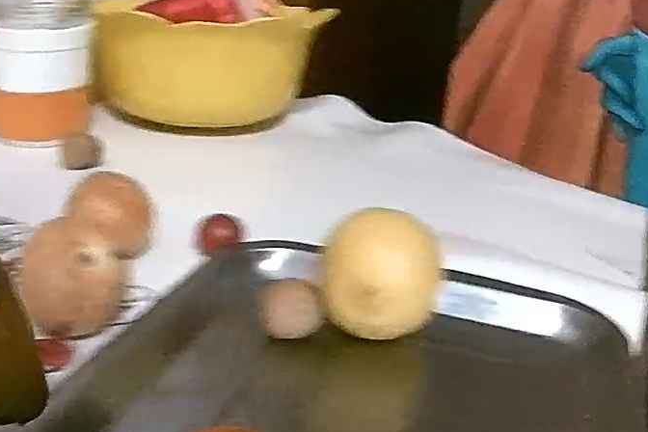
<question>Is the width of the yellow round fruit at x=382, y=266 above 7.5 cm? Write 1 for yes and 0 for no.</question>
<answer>0</answer>
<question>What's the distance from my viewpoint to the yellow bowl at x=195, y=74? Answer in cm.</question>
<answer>Around 53.3 cm</answer>
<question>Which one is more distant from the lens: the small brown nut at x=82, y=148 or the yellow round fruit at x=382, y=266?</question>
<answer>The small brown nut</answer>
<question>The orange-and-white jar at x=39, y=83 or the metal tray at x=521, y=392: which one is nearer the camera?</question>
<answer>The metal tray</answer>
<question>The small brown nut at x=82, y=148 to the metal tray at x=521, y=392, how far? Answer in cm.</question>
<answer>Around 33.4 cm</answer>
